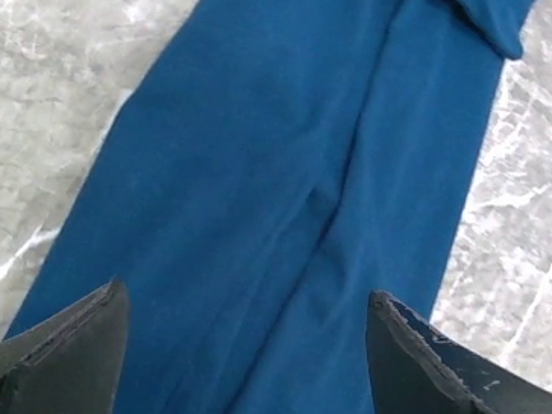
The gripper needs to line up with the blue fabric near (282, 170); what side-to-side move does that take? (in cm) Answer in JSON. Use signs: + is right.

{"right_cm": 1.1}

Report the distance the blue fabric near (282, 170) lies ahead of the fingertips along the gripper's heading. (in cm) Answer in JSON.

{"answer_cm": 13.0}

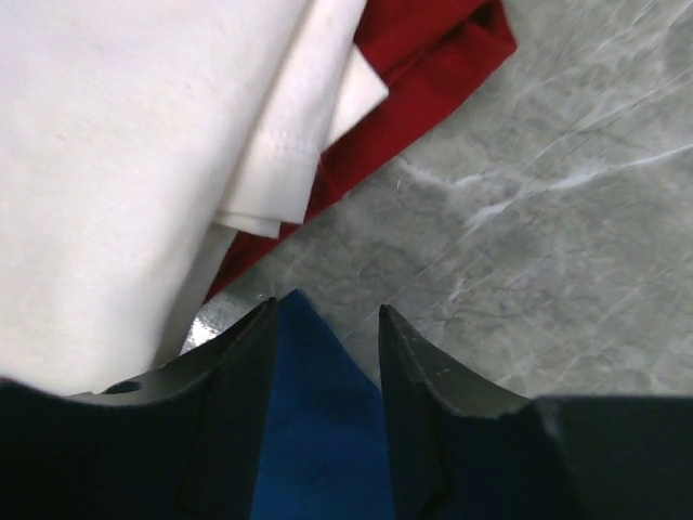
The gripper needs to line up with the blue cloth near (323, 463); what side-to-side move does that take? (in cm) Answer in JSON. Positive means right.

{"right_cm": -0.3}

